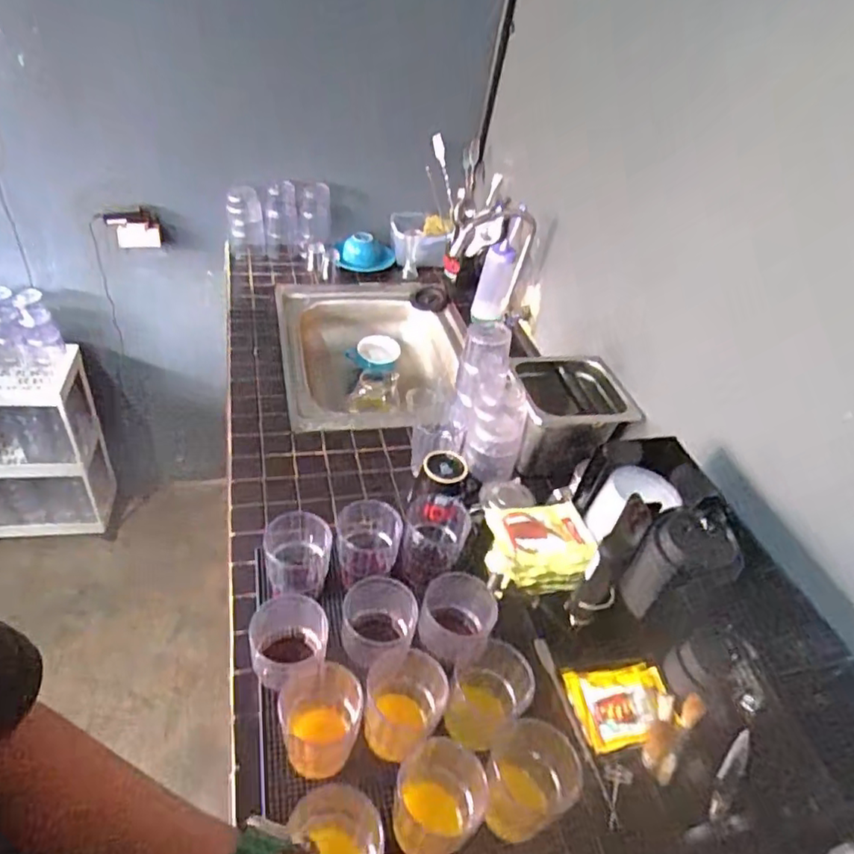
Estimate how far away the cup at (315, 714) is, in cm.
59.1
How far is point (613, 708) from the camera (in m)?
0.591
